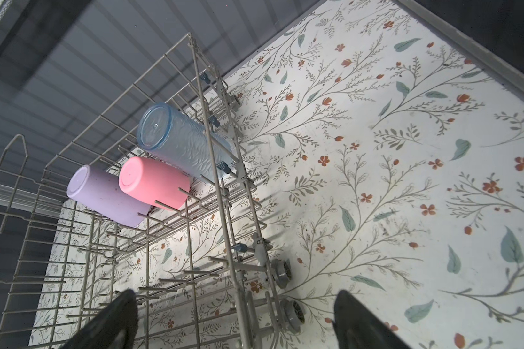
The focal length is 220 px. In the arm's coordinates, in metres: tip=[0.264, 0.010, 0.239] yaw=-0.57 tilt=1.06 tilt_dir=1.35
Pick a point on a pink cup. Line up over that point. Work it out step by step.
Pink cup: pixel (149, 180)
Spot straight below the gripper: (330, 300)
Offset right in the picture ~ -0.218 m
Offset up in the picture ~ 0.163 m
Picture right, in the arm's axes = (cos(yaw), sin(yaw)) = (cos(-0.57), sin(-0.57)) = (0.842, -0.540)
Picture up, in the arm's axes = (-sin(yaw), cos(yaw)) = (0.540, 0.842)
Move = offset right * picture right + offset up * picture up = -0.218 * (0.842, -0.540) + 0.163 * (0.540, 0.842) = (-0.096, 0.255) m
New position = tip + move = (0.264, 0.010) + (-0.096, 0.255) = (0.168, 0.265) m
Length of the move = sqrt((-0.096)**2 + 0.255**2) = 0.272 m
Lined up before the move (within 0.02 m)? 0.272 >= 0.02, so no
